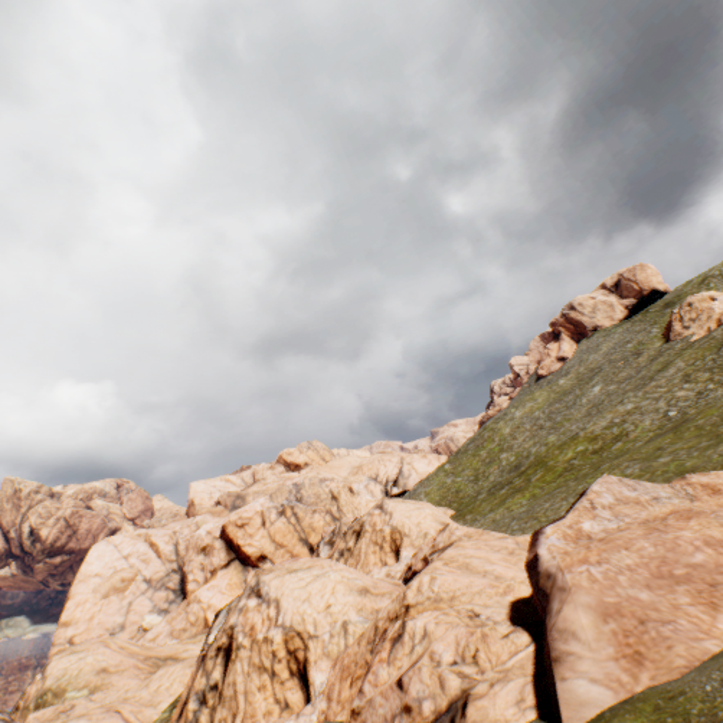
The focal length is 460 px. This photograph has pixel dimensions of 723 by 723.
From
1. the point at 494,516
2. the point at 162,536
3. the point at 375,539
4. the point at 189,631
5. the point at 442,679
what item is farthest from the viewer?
the point at 162,536

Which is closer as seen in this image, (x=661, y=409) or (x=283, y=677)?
(x=283, y=677)

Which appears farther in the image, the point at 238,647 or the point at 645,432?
the point at 645,432

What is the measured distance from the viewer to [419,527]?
1386 inches

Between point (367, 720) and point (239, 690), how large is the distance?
10353 millimetres

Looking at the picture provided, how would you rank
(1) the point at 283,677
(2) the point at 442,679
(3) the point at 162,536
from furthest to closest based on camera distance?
(3) the point at 162,536 → (1) the point at 283,677 → (2) the point at 442,679

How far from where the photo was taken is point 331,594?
888 inches

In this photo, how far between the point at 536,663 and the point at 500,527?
82.3 feet

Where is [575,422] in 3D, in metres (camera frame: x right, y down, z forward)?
(30.54, 8.58, 67.33)

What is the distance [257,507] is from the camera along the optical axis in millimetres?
77162

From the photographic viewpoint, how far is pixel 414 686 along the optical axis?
1194 centimetres

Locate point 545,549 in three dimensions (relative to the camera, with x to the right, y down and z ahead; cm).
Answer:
(521, 530, 1366)

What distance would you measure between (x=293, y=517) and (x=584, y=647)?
233 ft

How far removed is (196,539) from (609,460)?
6411cm

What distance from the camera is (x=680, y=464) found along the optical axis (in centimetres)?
2699

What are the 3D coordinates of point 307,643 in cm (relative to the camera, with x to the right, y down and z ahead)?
(-235, 1199, 2076)

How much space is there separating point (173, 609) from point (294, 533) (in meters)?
19.5

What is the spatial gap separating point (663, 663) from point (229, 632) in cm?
2119

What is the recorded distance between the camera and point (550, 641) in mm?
9690

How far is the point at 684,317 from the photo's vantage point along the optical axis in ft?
242

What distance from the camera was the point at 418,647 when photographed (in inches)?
556

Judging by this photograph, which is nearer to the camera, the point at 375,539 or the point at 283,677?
the point at 283,677

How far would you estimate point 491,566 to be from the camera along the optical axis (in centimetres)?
1988
